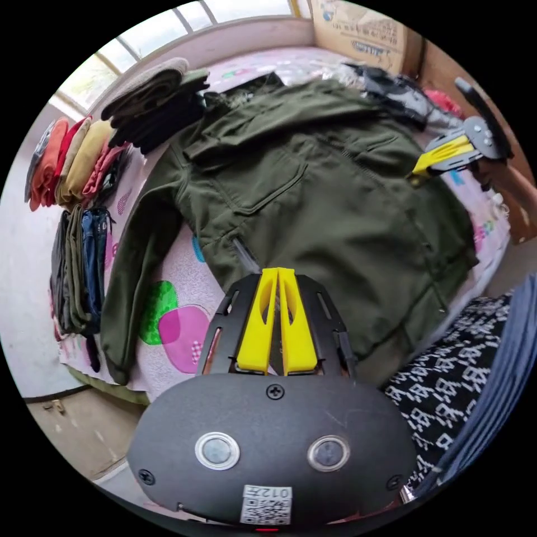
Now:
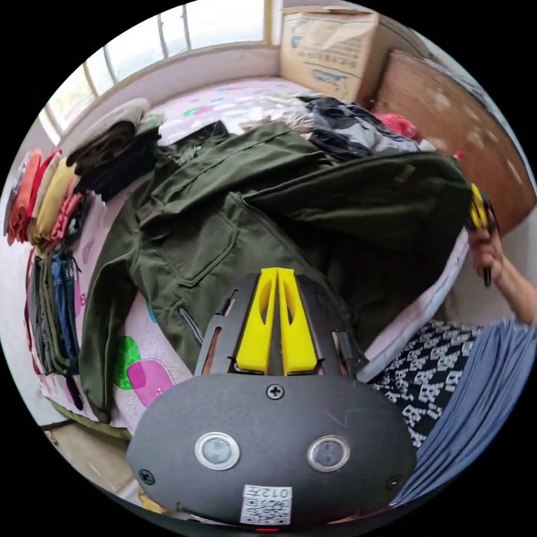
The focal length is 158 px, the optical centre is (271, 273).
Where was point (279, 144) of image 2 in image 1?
[338, 96]
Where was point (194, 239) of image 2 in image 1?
[253, 171]
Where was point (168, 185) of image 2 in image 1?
[220, 125]
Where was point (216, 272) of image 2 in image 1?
[280, 201]
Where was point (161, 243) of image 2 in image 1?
[214, 174]
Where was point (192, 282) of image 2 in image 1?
[251, 210]
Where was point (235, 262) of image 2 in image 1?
[302, 192]
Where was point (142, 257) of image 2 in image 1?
[191, 186]
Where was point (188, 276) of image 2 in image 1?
[246, 204]
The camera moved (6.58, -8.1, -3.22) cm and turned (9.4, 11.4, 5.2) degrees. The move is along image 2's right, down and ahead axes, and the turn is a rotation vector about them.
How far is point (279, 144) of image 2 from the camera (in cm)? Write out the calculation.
Match in image 1: (338, 96)
Lens distortion: too large to triangulate
Depth ≈ 40.2 cm
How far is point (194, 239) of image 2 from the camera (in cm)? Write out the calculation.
Match in image 1: (253, 171)
Lens distortion: too large to triangulate
Depth ≈ 33.7 cm
